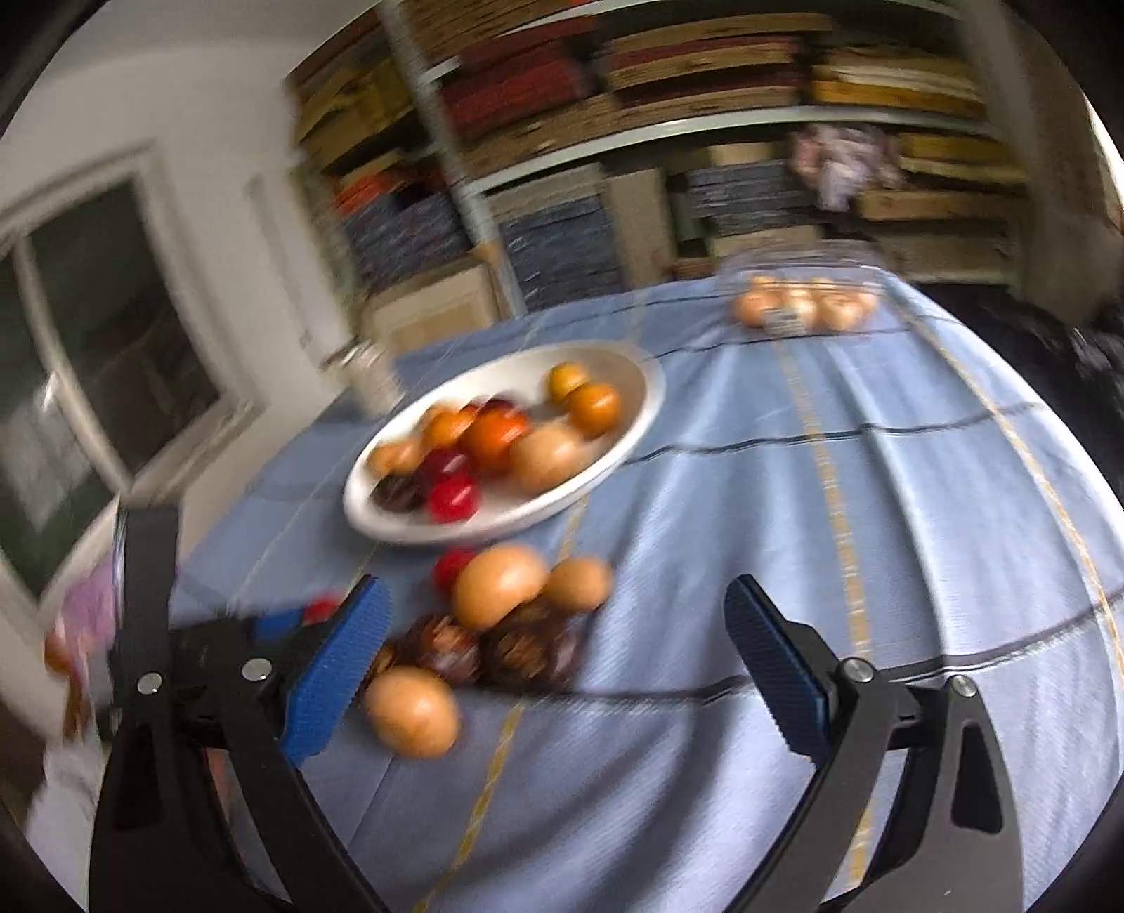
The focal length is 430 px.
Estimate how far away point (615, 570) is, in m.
0.218
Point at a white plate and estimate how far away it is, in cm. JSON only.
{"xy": [497, 518], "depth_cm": 22.8}
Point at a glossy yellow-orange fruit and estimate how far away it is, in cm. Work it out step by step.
Pixel: (595, 404)
Edges: (569, 417), (621, 400)
Span in the image = sqrt((621 - 569)^2 + (417 - 400)^2) = 55 px
True span: about 3.9 cm
Depth = focal length * true span / span in the image = 430 * 3.9 / 55 = 30.5 cm
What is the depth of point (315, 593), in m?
0.283
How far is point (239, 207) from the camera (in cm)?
104.0
